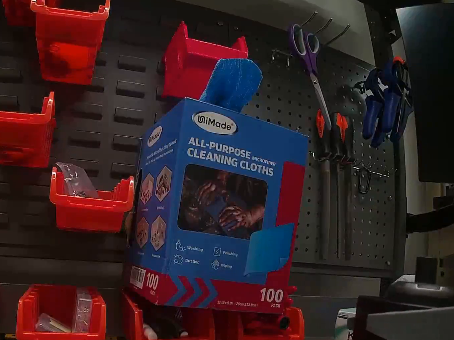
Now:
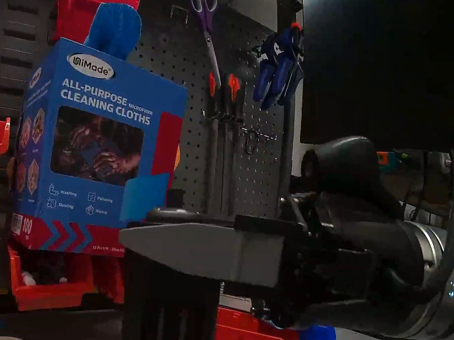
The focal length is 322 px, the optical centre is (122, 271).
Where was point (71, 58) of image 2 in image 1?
[196, 117]
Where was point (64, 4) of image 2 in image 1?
[173, 60]
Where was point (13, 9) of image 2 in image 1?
[122, 68]
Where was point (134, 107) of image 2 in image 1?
[258, 159]
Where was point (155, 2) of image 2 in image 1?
[256, 49]
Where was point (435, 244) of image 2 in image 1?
out of view
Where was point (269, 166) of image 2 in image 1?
[383, 205]
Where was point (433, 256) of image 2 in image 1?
out of view
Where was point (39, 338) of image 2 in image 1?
out of view
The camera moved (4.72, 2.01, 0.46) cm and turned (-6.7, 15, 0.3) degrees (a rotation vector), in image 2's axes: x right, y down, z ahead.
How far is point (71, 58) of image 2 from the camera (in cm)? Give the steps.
In image 1: (196, 117)
Lens distortion: too large to triangulate
Depth by eye ≈ 33.2 cm
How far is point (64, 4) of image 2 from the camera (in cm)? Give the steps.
In image 1: (173, 60)
Lens distortion: too large to triangulate
Depth by eye ≈ 45.2 cm
